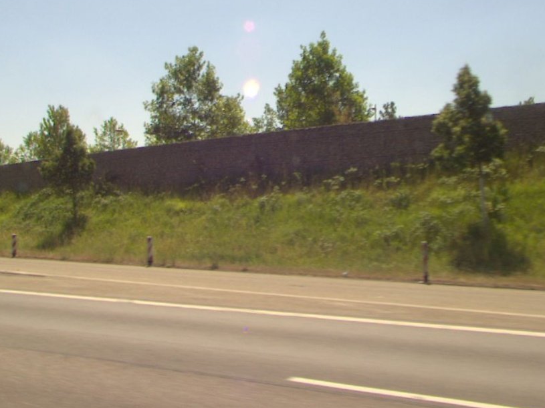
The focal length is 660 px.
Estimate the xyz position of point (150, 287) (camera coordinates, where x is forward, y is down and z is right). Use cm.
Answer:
(1531, 189, -288)

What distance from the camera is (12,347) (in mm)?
7736

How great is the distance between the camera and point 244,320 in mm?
10233

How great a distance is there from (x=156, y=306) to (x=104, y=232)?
21897mm

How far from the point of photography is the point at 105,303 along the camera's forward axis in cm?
1217

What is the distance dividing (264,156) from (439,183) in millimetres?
9550

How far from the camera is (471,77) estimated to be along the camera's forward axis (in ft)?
72.9

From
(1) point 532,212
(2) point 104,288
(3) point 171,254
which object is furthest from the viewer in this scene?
(3) point 171,254

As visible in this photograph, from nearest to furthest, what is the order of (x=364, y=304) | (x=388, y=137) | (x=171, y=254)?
(x=364, y=304) → (x=171, y=254) → (x=388, y=137)

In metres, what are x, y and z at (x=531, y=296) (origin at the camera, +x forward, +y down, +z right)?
(14.42, 1.92, 5.56)

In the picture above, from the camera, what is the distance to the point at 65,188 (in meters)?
41.1

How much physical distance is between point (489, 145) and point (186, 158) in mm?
17363

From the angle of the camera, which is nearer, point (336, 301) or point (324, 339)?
point (324, 339)

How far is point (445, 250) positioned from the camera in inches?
853

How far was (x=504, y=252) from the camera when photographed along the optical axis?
797 inches

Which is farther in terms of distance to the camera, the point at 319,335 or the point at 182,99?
the point at 182,99

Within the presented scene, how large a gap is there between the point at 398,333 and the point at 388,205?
1694 cm

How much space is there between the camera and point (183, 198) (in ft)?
109

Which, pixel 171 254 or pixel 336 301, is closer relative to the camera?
pixel 336 301

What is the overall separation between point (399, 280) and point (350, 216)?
26.8ft

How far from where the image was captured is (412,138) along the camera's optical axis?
90.5 feet

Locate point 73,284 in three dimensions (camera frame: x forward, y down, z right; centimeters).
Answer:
(1565, 189, -482)

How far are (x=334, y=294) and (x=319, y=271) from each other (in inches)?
232
